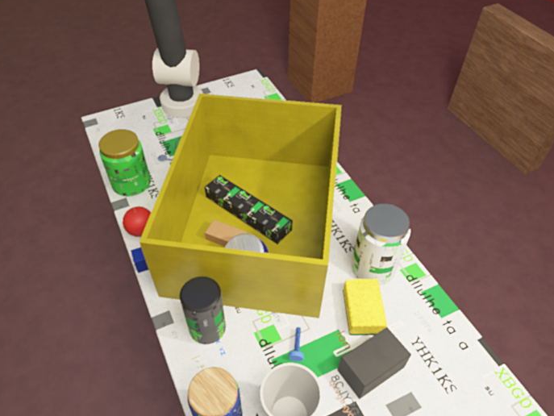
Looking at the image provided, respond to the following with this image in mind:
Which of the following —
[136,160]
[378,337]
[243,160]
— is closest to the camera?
[378,337]

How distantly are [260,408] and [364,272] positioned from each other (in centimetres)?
30.1

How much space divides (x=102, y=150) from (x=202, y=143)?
21.3 cm

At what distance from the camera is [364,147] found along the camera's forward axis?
2.307m

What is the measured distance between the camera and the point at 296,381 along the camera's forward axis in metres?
0.717

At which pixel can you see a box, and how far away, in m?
(248,209), 0.967 m

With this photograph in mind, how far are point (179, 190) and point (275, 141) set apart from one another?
0.890 feet

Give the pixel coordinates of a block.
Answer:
(373, 362)

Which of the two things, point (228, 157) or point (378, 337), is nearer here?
point (378, 337)

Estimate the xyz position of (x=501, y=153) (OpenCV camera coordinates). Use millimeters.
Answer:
(1058, -256, 2274)

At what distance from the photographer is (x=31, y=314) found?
66.43 inches

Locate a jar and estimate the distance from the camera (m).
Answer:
(124, 162), 0.955 m

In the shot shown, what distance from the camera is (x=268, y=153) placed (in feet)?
3.591

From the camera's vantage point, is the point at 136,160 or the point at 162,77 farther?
the point at 162,77

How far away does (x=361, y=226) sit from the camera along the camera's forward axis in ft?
2.695

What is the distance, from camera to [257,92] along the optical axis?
129.4 centimetres

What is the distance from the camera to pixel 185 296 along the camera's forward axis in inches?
28.90

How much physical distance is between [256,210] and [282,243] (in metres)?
0.086

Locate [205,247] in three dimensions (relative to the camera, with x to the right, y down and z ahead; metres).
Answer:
(-0.113, 0.063, 0.737)

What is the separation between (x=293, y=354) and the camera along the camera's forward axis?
0.779 m

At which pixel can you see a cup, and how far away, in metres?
[291,397], 0.749 metres
